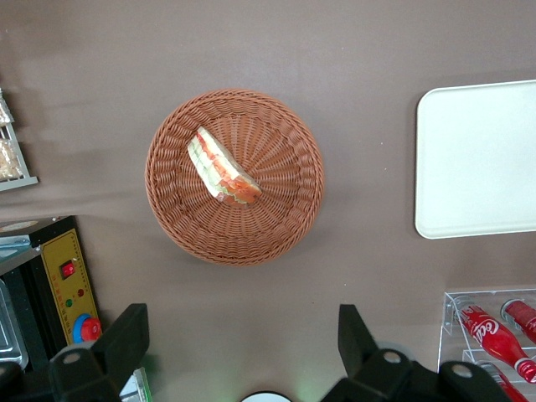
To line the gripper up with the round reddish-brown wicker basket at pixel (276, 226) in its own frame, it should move 0.03 metres right and 0.05 metres down.
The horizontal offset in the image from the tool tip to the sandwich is 0.05 metres left.
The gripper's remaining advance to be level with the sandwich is 0.32 metres.
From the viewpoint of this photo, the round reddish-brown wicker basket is 0.58 metres away.
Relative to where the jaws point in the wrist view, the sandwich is 0.05 metres up.
